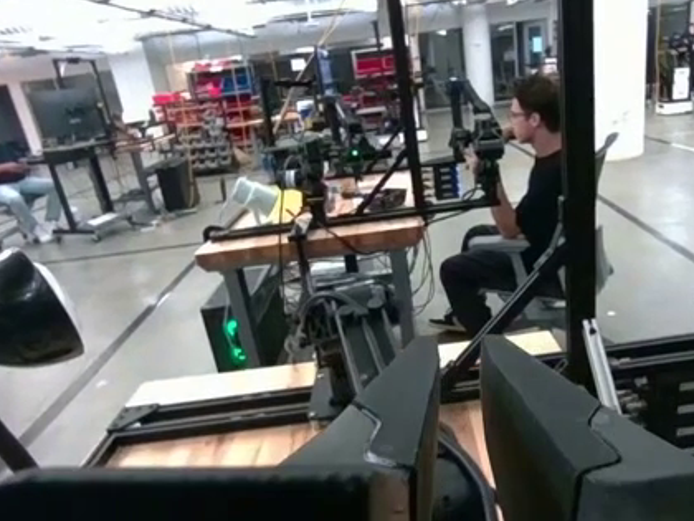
<question>quick q: the spot at pixel 32,366 farther from cam than the spot at pixel 651,172? Return a boolean.</question>
<answer>False</answer>
<question>How long would a straight line from the spot at pixel 245,235 to the spot at pixel 42,311 be?</question>
<answer>147.1 cm.</answer>
<question>The spot at pixel 623,399: how much farther than the spot at pixel 42,311?</question>
<answer>23.9 cm.</answer>
